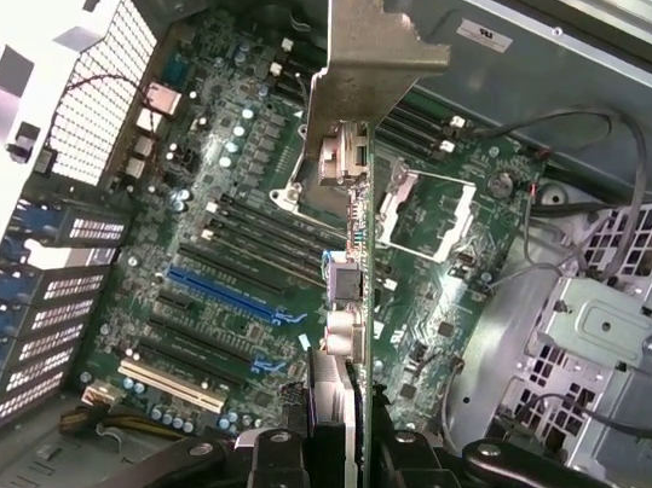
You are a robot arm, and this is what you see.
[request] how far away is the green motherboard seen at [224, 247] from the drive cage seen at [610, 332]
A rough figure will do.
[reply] Just about 28 cm.
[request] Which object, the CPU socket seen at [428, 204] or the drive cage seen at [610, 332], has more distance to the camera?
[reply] Looks like the CPU socket.
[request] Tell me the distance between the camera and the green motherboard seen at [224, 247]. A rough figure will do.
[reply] Looks like 37 cm.
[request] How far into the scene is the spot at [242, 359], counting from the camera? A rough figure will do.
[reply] 37 cm.
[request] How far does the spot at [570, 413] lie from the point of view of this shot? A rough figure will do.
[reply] About 33 cm from the camera.
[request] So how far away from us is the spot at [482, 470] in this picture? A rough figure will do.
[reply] Close to 10 cm.
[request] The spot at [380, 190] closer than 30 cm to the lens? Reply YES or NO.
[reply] NO
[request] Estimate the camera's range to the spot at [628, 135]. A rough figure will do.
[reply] About 31 cm.
